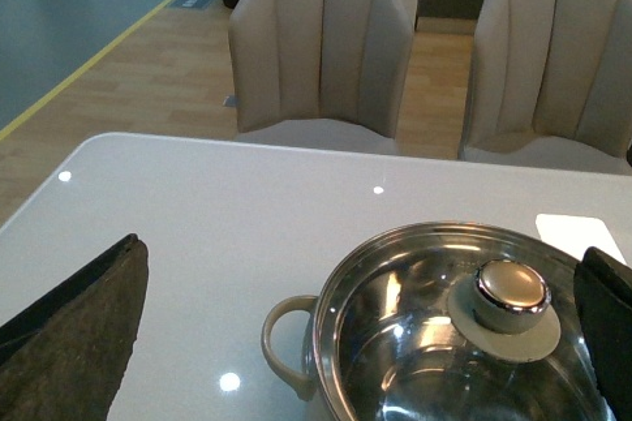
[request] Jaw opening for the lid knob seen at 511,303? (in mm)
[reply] I'd put it at 45mm.
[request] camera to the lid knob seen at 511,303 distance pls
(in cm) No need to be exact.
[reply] Roughly 31cm from the viewpoint.
